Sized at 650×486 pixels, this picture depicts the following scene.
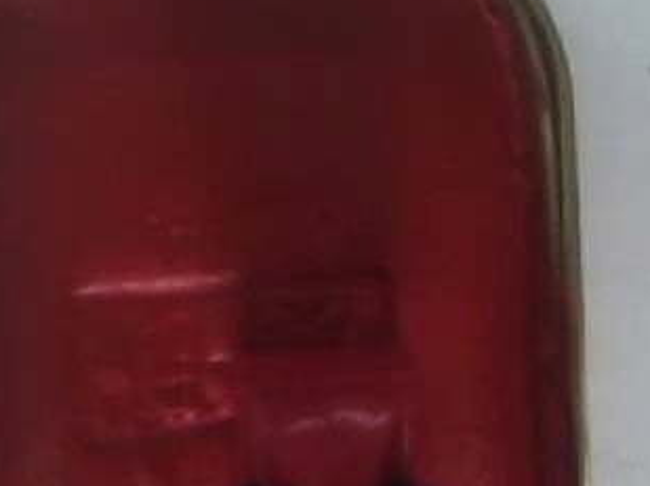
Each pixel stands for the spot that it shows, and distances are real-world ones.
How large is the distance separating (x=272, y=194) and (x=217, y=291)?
13mm

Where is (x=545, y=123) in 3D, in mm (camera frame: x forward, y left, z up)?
(129, -27, 15)

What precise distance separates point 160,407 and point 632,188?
68 mm

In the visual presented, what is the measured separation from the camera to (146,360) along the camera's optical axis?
0.406ft

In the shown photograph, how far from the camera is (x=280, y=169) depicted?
0.122 meters

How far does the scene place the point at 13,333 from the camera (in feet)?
0.408

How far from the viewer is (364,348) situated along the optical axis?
0.121 m

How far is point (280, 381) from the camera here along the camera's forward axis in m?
0.111

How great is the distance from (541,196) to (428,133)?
0.056 feet

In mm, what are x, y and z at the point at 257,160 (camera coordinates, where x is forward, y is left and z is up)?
(122, 8, 10)

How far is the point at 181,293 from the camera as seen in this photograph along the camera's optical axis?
12.3 cm

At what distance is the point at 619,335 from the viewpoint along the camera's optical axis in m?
0.141

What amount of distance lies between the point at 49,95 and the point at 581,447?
0.273 feet

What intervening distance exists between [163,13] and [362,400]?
50 millimetres

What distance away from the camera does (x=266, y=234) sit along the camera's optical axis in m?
0.123

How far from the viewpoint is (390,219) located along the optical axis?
0.125 metres

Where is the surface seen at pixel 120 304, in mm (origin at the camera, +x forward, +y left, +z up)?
(123, 24, -7)
